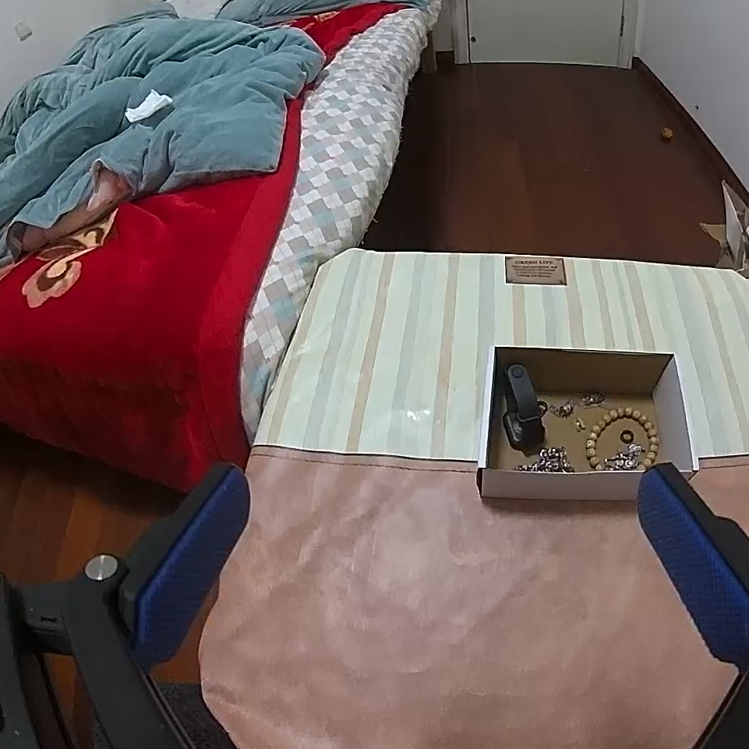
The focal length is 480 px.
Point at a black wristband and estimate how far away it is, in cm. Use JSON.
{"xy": [520, 411], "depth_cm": 41.7}
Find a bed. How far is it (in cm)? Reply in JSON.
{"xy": [126, 266], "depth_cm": 56.2}
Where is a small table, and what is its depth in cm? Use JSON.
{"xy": [438, 617], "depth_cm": 34.7}
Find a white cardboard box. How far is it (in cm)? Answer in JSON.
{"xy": [559, 486], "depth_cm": 37.7}
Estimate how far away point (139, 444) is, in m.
0.581
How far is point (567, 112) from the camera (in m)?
1.819
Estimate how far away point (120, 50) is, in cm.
84.3
